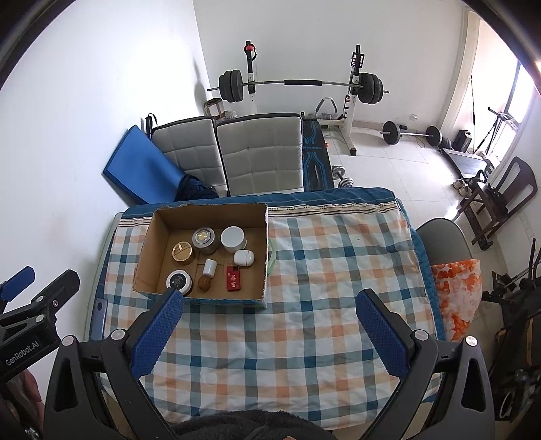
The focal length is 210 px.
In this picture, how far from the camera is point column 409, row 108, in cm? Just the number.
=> 176.2
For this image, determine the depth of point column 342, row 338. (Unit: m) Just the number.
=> 0.438
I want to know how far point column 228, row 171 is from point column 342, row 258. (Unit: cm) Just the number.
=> 69.5
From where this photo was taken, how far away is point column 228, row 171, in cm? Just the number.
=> 97.8
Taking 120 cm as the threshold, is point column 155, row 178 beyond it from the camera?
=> No.
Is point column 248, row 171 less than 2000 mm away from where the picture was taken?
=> Yes.
